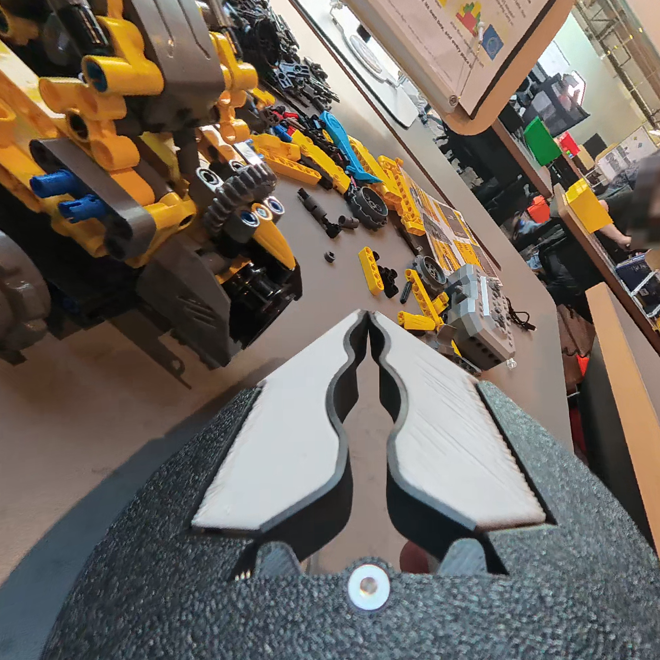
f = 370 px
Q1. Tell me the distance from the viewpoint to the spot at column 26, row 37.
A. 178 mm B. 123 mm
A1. B.

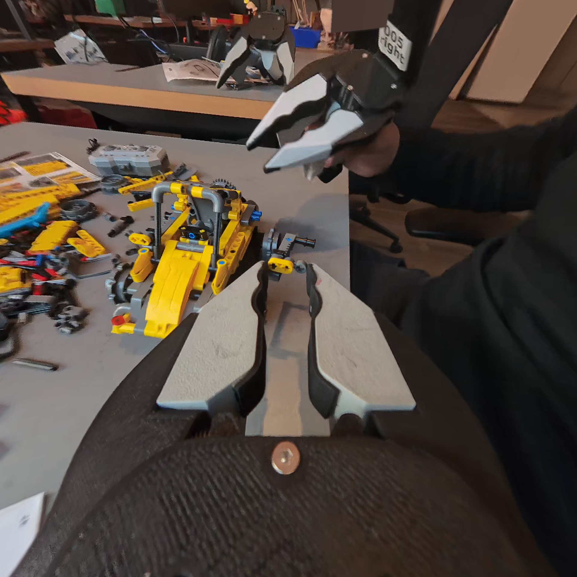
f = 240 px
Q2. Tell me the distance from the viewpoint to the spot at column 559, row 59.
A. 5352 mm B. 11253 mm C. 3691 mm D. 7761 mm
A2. C.

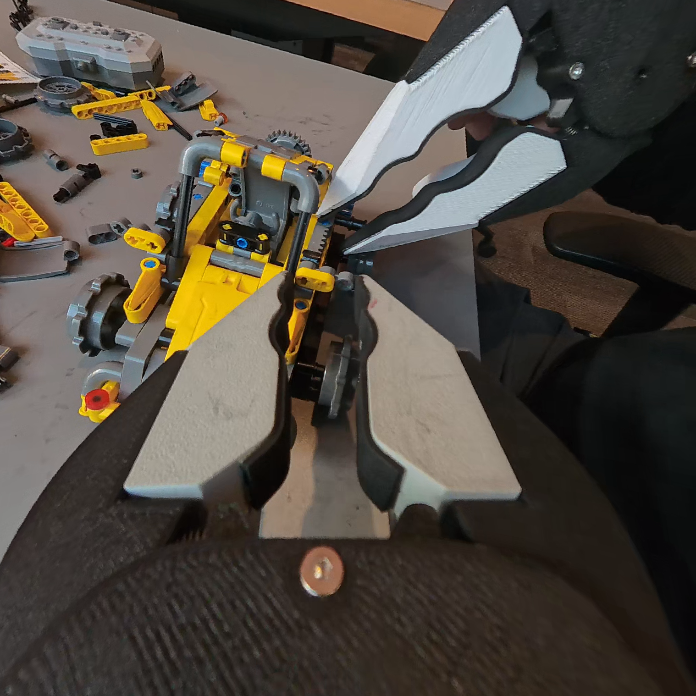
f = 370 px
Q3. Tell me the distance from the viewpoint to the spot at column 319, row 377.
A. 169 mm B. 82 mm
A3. A.

